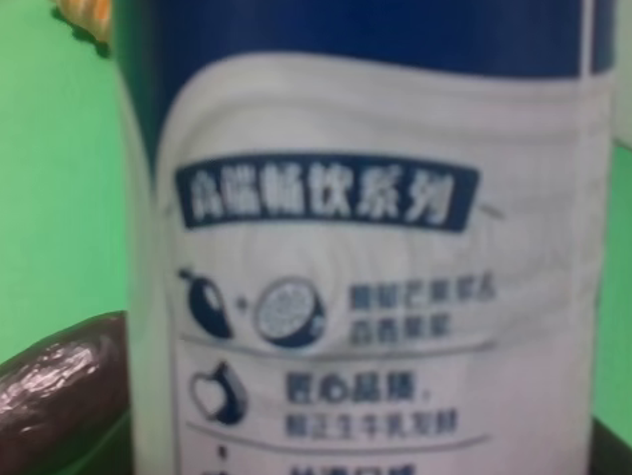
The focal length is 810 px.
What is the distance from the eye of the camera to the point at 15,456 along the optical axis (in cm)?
27.9

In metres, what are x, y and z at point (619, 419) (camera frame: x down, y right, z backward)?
(0.080, 0.133, -0.363)

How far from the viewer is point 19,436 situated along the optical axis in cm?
27.9

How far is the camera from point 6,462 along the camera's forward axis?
27.6 centimetres

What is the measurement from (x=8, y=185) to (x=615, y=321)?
288 millimetres

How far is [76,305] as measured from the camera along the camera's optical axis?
0.345 m

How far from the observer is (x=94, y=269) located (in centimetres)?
35.5

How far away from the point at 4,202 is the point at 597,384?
0.911 ft

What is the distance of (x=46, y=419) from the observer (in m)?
0.286

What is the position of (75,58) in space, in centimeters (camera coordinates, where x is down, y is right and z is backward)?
(-9.2, -12.3, -41.7)

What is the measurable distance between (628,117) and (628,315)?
116mm

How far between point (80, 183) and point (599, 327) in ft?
0.823

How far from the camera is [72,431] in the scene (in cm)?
29.5

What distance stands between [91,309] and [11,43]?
0.159 metres

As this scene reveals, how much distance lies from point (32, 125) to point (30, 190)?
0.038 metres

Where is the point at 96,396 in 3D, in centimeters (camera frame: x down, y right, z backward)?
(5.8, -7.9, -29.9)

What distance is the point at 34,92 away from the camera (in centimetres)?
40.1

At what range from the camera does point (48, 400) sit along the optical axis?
28.7 cm
